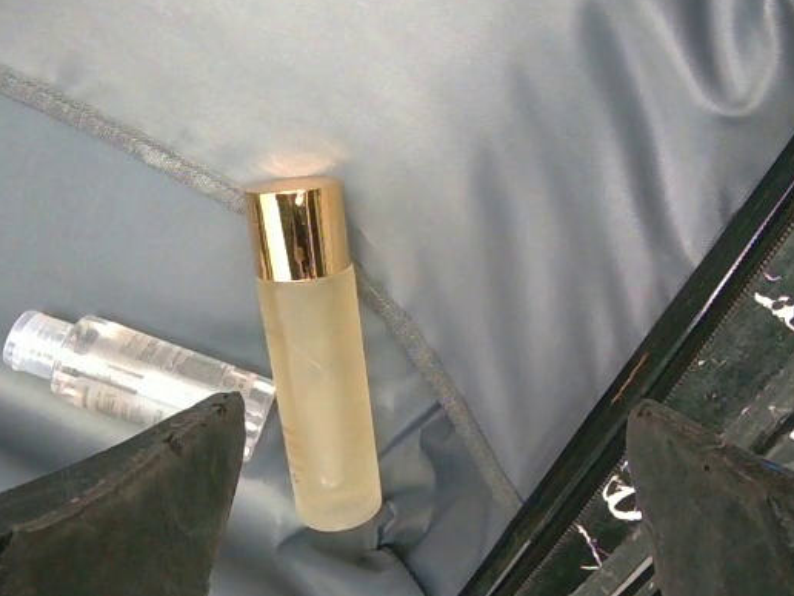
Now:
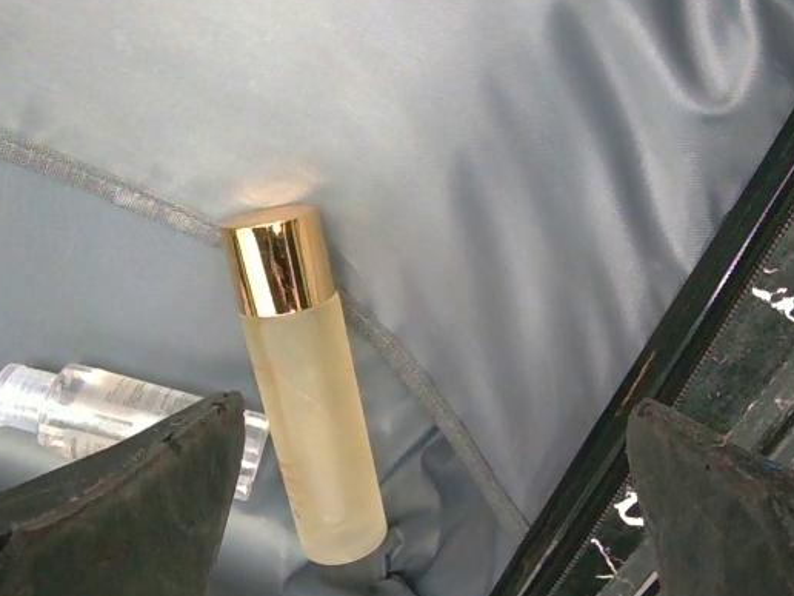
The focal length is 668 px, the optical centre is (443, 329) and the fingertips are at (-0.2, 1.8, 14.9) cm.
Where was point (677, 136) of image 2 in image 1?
[694, 135]
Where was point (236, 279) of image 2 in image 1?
[255, 243]
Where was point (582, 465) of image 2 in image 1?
[576, 449]
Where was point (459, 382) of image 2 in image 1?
[464, 362]
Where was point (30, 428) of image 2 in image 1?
[43, 374]
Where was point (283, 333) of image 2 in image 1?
[297, 300]
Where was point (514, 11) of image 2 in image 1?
[545, 4]
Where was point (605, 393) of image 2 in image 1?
[605, 379]
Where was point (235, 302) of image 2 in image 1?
[252, 265]
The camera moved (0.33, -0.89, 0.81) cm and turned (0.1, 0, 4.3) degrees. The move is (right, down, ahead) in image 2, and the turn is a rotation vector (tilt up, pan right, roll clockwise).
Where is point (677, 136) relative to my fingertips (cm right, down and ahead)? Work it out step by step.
Same point in image 1: (694, 135)
Lens distortion: small
With the camera's turn undone = (694, 135) rotated by (-0.1, 0, -4.3) degrees = (679, 118)
Shift in y = 118 − 136 = -18 px
Pixels from centre = 118 − 329 = -211 px
Depth = (focal length × move down − pixels from centre × move ahead) / shift = (668 × (-0.89) − (-211) × 0.81) / (-18) = (-594.52 − (-170.91)) / (-18) = -423.61 / (-18) = 23.5 cm
Right of the camera = (x − centre x) × depth / focal length = (677 − 443) × 23.5 / 668 = 8.2 cm
Down from the camera = (y − centre y) × depth / focal length = (136 − 329) × 23.5 / 668 = -6.8 cm
Offset = (right, down, depth) − fingertips = (8.2, -6.8, 23.5) − (-0.2, 1.8, 14.9) = (8.4, -8.6, 8.6) cm
Between the fingers? no
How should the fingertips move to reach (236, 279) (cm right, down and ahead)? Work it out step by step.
Same point in image 1: (255, 243)
Lens distortion: small
With the camera's turn undone = (255, 243) rotated by (-0.1, 0, -4.3) degrees = (249, 259)
Shift in y = 259 − 279 = -20 px
Pixels from centre = 259 − 329 = -70 px
Depth = (focal length × move down − pixels from centre × move ahead) / shift = (668 × (-0.89) − (-70) × 0.81) / (-20) = (-594.52 − (-56.7)) / (-20) = -537.82 / (-20) = 26.9 cm
Right of the camera = (x − centre x) × depth / focal length = (236 − 443) × 26.9 / 668 = -8.3 cm
Down from the camera = (y − centre y) × depth / focal length = (279 − 329) × 26.9 / 668 = -2.0 cm
Offset = (right, down, depth) − fingertips = (-8.3, -2.0, 26.9) − (-0.2, 1.8, 14.9) = (-8.1, -3.8, 12.0) cm
Between the fingers? no
